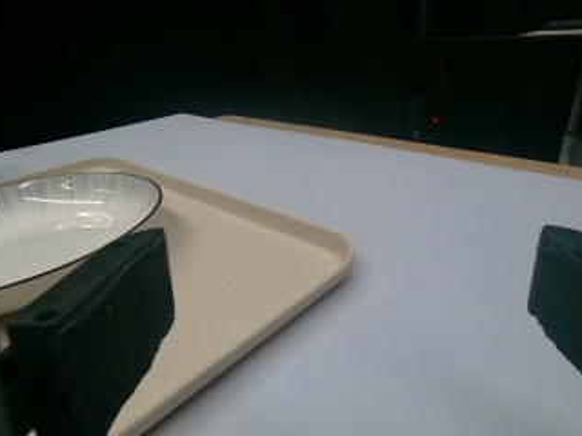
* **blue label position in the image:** not in the image
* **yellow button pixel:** no yellow button in view
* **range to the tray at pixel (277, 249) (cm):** 26
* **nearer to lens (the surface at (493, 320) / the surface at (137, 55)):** surface at (493, 320)
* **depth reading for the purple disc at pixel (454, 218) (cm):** purple disc not visible
